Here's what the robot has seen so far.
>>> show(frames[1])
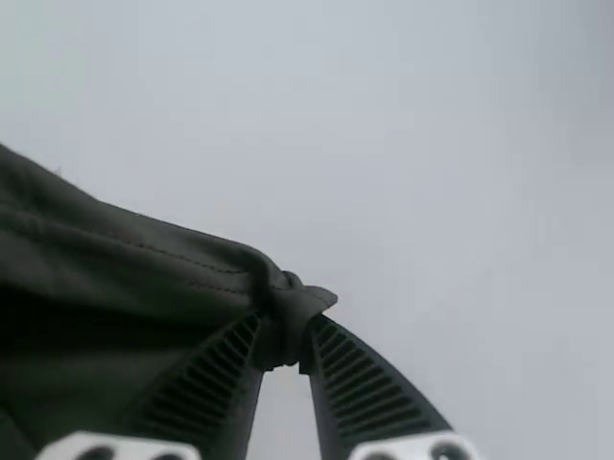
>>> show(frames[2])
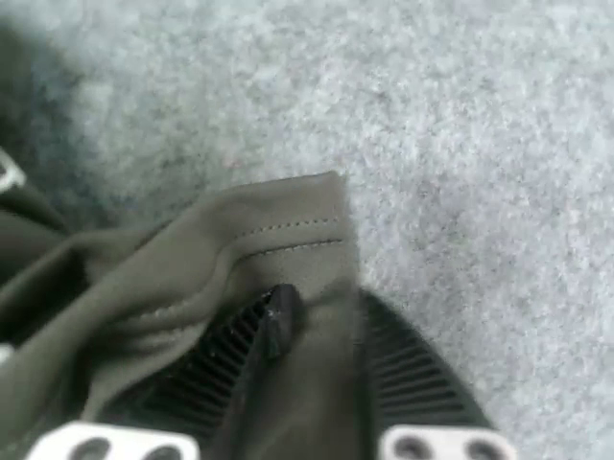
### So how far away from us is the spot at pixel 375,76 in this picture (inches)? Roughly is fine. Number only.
5

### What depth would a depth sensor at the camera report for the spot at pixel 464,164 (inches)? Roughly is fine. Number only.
5

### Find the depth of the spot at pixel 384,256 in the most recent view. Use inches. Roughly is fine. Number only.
5

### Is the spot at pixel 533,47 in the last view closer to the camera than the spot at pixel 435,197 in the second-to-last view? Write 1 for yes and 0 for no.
1

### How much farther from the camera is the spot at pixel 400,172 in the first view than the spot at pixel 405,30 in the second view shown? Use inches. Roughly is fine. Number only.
10

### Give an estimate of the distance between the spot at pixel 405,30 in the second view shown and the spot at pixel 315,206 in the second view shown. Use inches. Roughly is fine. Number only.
2

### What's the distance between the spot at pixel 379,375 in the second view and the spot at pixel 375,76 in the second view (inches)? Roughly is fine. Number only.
3

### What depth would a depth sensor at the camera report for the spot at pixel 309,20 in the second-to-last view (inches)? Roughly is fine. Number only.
15

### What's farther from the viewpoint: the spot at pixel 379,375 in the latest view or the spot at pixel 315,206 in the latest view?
spot at pixel 315,206 in the latest view

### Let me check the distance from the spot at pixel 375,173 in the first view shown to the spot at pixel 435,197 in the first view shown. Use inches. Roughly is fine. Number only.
2

